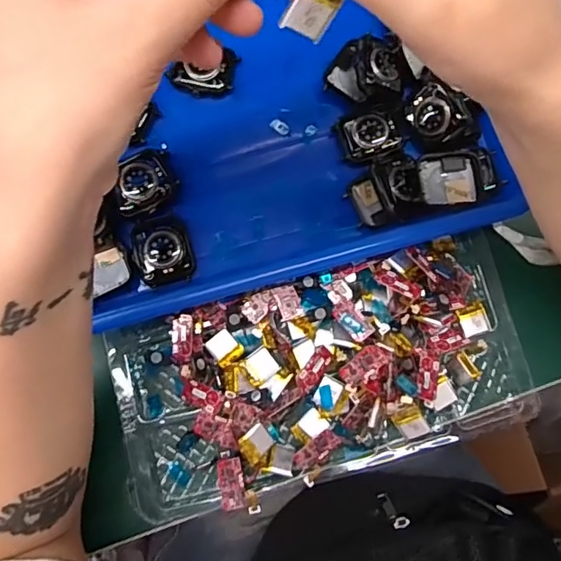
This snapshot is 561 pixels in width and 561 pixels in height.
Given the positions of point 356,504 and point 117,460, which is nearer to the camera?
point 117,460

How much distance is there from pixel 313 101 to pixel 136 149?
0.124 metres

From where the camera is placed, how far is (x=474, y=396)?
354 mm

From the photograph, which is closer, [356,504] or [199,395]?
[199,395]

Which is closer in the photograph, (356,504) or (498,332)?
(498,332)

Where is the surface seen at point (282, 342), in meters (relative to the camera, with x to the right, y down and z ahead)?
(0.001, 0.040, 0.343)

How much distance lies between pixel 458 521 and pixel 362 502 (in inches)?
2.82

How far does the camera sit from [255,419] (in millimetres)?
337

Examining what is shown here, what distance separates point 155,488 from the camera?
1.087 feet

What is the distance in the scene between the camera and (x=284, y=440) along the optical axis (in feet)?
1.134

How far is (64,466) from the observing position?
0.255 m

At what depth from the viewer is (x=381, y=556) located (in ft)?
1.246

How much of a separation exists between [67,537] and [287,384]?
5.83 inches

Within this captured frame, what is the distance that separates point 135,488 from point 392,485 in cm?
21.7

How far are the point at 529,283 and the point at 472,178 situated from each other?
84 mm

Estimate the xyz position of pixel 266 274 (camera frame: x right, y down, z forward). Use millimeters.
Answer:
(-9, -4, 344)

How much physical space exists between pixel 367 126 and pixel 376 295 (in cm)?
11.1

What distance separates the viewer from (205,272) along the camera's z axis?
342 mm

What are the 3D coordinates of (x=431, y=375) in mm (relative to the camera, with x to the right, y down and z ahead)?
(94, 59, 335)

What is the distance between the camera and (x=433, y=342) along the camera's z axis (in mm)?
347

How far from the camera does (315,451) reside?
0.330 meters
